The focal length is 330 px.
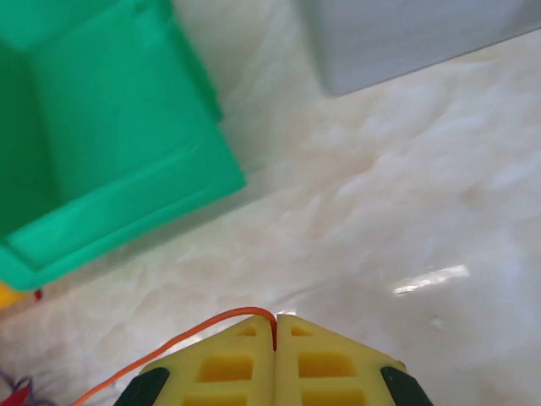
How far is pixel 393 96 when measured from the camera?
169 mm

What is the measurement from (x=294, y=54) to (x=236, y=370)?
169 mm

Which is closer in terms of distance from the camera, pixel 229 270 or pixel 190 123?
pixel 190 123

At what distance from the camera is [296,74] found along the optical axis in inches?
7.24

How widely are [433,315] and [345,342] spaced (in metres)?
0.089

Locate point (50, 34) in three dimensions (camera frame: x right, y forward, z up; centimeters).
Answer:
(-15.3, 22.8, 12.0)

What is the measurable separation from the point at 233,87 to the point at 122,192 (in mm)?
90

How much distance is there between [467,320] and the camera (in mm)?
139

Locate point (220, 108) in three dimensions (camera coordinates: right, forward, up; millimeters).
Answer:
(-29, 189, 56)

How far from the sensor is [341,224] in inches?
6.29

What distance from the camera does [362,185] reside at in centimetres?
16.2

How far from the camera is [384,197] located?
158mm

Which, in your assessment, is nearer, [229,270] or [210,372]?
[210,372]

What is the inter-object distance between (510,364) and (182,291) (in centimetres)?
14.8

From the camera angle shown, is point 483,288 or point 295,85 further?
point 295,85

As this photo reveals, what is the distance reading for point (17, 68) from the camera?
21.6 centimetres

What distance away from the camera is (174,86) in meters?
0.124

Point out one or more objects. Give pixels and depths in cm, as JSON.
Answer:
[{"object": "pale table", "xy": [379, 220], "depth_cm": 15.6}, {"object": "green bin", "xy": [101, 152], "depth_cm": 19.8}, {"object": "grey tray", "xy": [406, 34], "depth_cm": 13.9}]
